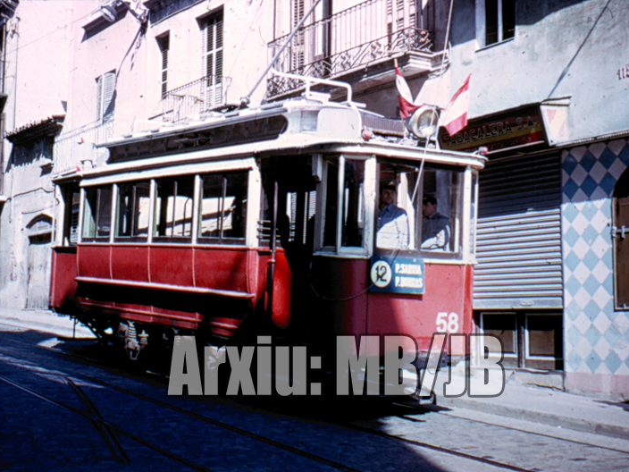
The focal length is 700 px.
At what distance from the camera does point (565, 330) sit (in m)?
10.5

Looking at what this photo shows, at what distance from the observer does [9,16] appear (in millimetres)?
28921

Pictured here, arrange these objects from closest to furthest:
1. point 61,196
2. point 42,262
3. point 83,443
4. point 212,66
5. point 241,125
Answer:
1. point 83,443
2. point 241,125
3. point 61,196
4. point 212,66
5. point 42,262

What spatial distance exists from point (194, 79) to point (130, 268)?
10.8 m

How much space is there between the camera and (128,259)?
10419 mm

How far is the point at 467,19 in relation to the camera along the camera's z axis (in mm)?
11940

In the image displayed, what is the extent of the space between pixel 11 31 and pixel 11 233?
827cm

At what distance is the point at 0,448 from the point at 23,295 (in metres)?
22.0

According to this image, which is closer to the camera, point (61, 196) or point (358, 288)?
point (358, 288)

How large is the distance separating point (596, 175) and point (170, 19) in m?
14.6

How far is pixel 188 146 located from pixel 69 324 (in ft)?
35.6

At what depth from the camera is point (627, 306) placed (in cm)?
965

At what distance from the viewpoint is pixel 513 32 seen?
453 inches

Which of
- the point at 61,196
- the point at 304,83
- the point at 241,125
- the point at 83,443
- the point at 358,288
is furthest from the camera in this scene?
the point at 304,83

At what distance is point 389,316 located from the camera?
7.41 m

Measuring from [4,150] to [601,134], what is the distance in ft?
85.2

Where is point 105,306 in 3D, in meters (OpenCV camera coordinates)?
(-3.29, 1.11, 11.10)

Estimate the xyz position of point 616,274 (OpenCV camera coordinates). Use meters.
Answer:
(4.21, 0.54, 9.82)

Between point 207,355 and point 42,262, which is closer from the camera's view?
point 207,355

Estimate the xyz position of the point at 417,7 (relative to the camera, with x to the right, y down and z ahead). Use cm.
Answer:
(188, -416, 1284)

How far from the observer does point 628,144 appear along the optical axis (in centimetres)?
966

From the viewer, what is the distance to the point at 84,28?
24.8 metres

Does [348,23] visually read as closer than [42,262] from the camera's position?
Yes
